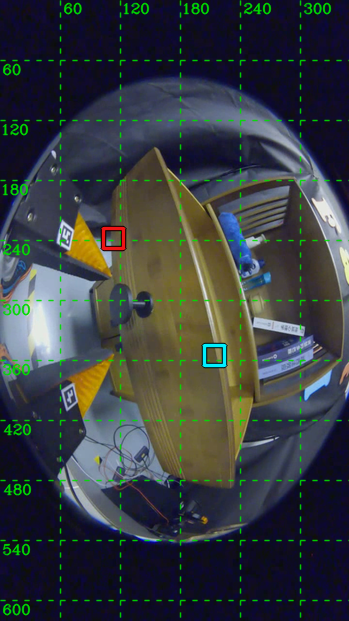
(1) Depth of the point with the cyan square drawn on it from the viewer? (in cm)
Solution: 11.4 centimetres
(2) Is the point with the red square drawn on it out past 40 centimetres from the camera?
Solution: No
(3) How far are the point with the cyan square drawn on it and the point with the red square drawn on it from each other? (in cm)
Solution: 20.3 centimetres
